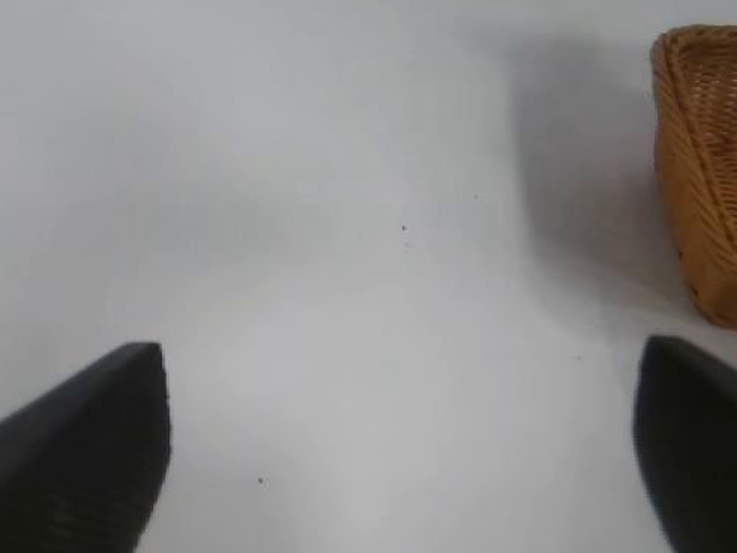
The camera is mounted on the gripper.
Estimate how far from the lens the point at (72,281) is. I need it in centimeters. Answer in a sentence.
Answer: Relative to the camera, the point at (72,281) sits at a depth of 42.8 centimeters.
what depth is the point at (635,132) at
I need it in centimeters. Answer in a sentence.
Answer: The camera is separated from the point at (635,132) by 52.4 centimeters.
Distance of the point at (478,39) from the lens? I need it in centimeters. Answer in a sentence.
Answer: Seen from the camera, the point at (478,39) lies at a depth of 57.3 centimeters.
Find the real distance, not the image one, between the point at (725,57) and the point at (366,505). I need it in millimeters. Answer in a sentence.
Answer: A straight line from the point at (725,57) to the point at (366,505) would be 337 millimeters long.
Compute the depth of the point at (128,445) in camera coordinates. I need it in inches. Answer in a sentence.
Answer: Along the camera's viewing axis, the point at (128,445) is 4.4 inches out.
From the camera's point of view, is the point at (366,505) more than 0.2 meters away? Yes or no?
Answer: yes
